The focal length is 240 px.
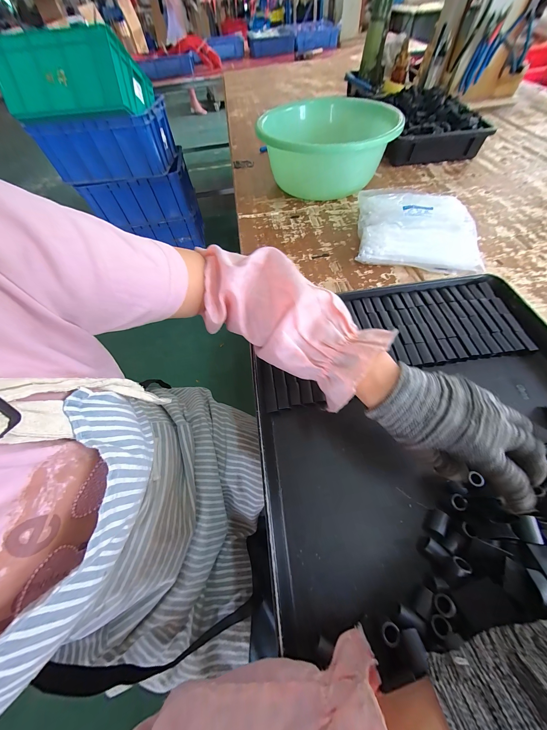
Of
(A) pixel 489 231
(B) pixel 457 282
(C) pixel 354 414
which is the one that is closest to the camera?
(C) pixel 354 414

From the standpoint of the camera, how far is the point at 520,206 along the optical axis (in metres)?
0.517

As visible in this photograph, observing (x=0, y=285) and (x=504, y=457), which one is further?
(x=504, y=457)

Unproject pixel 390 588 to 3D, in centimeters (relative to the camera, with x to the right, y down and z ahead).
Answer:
(10.2, 19.4, 20.8)

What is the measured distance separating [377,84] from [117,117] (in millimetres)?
1162

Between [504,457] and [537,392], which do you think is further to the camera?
[537,392]

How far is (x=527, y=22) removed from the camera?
0.737 m

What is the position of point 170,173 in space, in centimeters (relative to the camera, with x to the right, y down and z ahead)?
(-60.9, -113.3, 141.9)

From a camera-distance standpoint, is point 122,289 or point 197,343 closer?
point 122,289

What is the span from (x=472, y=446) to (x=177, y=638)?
16.23 inches

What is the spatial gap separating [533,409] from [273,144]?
0.628 m

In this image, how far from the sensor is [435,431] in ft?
0.612

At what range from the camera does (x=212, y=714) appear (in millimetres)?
149

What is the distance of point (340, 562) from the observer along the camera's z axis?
0.222 metres

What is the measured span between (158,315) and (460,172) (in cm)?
84.3

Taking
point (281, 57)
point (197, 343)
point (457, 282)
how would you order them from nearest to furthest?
point (457, 282), point (197, 343), point (281, 57)

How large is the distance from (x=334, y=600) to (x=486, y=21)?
147.8 centimetres

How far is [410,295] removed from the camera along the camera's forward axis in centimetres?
37.8

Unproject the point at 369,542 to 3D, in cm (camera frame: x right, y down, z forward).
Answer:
(9.2, 16.9, 22.8)

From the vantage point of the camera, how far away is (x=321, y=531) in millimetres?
236

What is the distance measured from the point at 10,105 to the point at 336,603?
216.8 centimetres

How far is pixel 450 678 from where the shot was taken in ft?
0.389

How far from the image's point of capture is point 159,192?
1.505m
